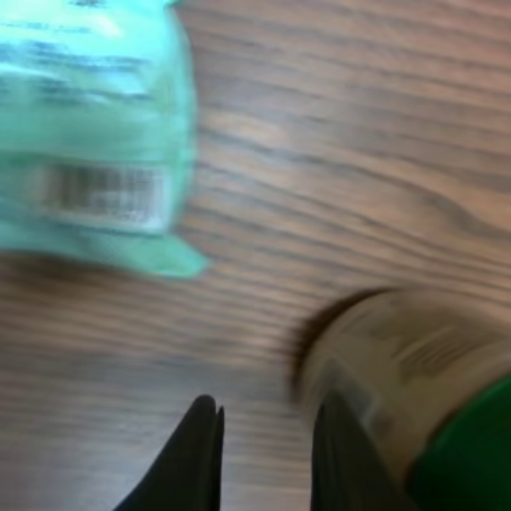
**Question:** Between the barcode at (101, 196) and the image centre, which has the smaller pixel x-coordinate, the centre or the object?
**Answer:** The object.

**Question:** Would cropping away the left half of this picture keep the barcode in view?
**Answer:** No.

